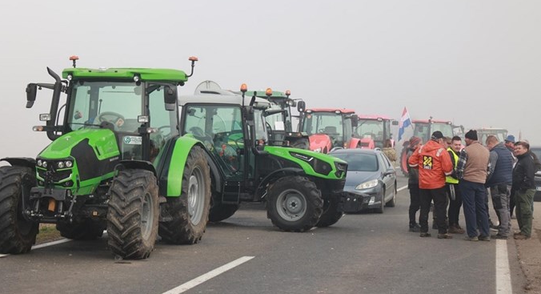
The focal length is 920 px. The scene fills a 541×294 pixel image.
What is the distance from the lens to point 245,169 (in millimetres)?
18046

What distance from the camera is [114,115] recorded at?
13279mm

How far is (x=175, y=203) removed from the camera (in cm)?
1376

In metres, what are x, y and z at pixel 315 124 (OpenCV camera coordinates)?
(1.64, -0.81, 33.38)

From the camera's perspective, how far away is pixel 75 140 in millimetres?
12309

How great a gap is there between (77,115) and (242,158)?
212 inches

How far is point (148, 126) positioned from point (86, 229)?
7.21ft

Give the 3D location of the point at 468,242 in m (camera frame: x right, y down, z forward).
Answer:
(3.43, 1.65, 15.99)

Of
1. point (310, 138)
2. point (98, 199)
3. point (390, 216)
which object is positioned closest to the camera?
point (98, 199)

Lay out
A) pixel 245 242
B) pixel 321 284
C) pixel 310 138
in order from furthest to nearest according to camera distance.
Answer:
1. pixel 310 138
2. pixel 245 242
3. pixel 321 284

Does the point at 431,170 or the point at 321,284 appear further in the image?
the point at 431,170

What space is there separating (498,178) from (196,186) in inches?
232

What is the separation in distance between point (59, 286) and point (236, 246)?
4.67 m

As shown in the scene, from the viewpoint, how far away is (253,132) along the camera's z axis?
18.2 meters

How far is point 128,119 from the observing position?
43.7ft

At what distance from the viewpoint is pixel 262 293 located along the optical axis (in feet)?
32.1

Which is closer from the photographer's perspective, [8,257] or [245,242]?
[8,257]

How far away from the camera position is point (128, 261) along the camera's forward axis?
12.1 meters

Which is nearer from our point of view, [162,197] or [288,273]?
[288,273]

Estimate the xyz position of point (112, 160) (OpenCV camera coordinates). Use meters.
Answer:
(-2.19, 0.19, 12.76)

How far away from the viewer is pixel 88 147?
40.3ft

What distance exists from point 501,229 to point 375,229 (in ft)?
7.68

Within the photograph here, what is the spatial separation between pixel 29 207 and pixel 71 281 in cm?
218
